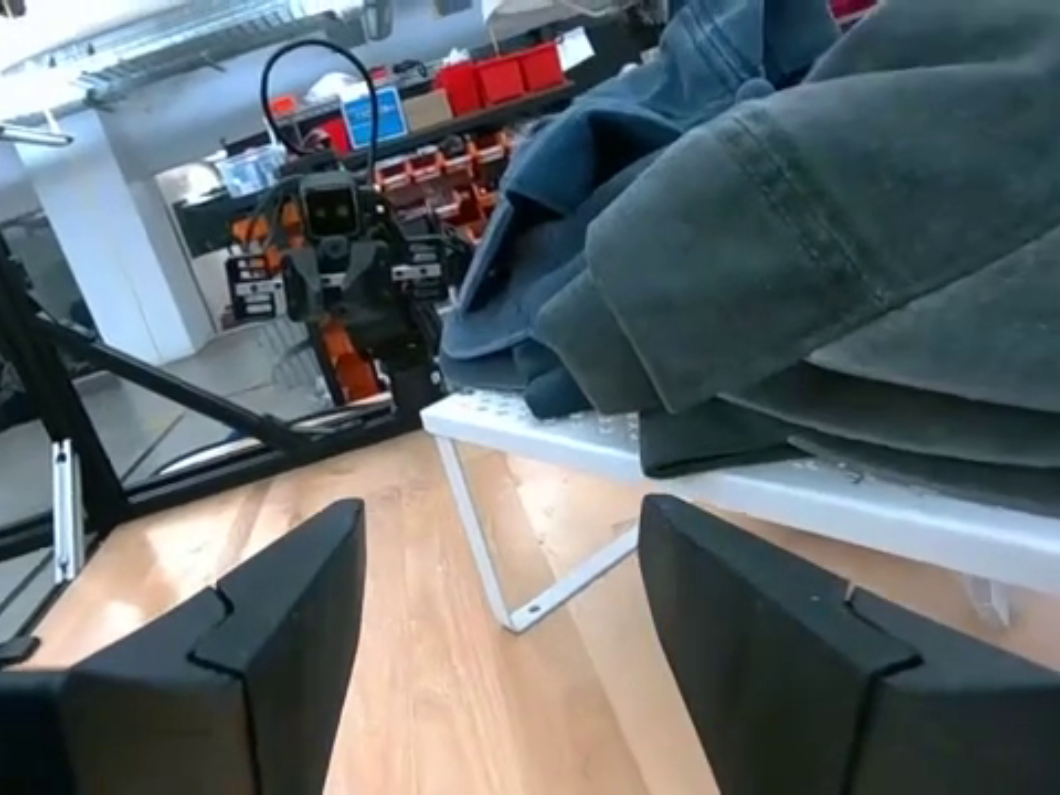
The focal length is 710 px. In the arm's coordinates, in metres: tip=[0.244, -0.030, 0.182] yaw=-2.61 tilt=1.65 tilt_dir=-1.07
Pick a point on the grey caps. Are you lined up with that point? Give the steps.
Grey caps: pixel (915, 244)
Where the gripper would land if it went straight down: below the image
Gap right in the image ≈ 0.105 m
Gap up in the image ≈ 0.061 m
Image right, in the arm's axes = (cos(yaw), sin(yaw)) = (cos(-2.61), sin(-2.61)) = (-0.862, -0.507)
Image up, in the arm's axes = (-sin(yaw), cos(yaw)) = (0.507, -0.862)
Move = gap right × image right + gap up × image up = 0.105 × (-0.862, -0.507) + 0.061 × (0.507, -0.862) = (-0.060, -0.106) m
Goal = tip + move = (0.244, -0.030) + (-0.060, -0.106) = (0.184, -0.136) m
Distance to move = √((-0.060)² + (-0.106)²) = 0.122 m
Lined up (within 0.02 m)? 0.122 ≥ 0.02, so no
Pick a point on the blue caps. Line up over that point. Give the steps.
Blue caps: pixel (608, 155)
Where the gripper would land if it went straight down: below the image
Gap right in the image ≈ 0.079 m
Gap up in the image ≈ 0.199 m
Image right, in the arm's axes = (cos(yaw), sin(yaw)) = (cos(-2.61), sin(-2.61)) = (-0.862, -0.507)
Image up, in the arm's axes = (-sin(yaw), cos(yaw)) = (0.507, -0.862)
Move = gap right × image right + gap up × image up = 0.079 × (-0.862, -0.507) + 0.199 × (0.507, -0.862) = (0.033, -0.212) m
Goal = tip + move = (0.244, -0.030) + (0.033, -0.212) = (0.277, -0.242) m
Distance to move = √(0.033² + (-0.212)²) = 0.215 m
Already lined up (within 0.02 m)? 0.215 ≥ 0.02, so no
